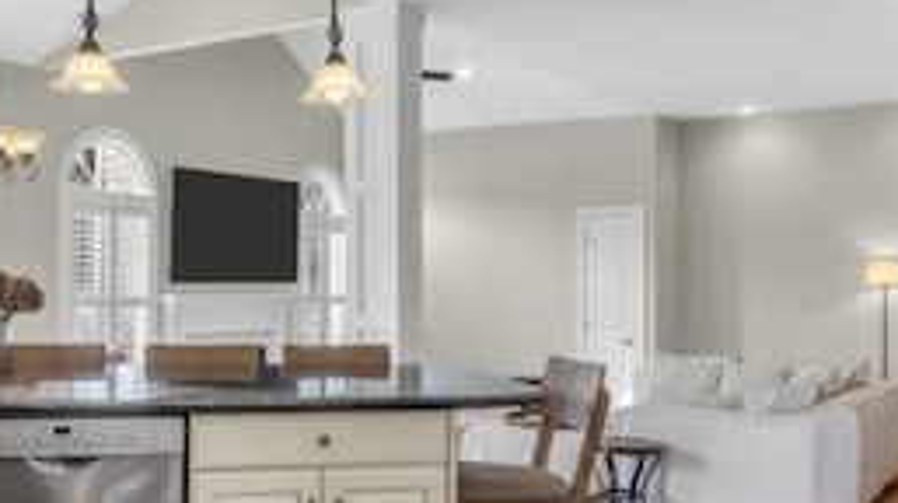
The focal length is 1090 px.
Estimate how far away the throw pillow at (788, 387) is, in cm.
551.0
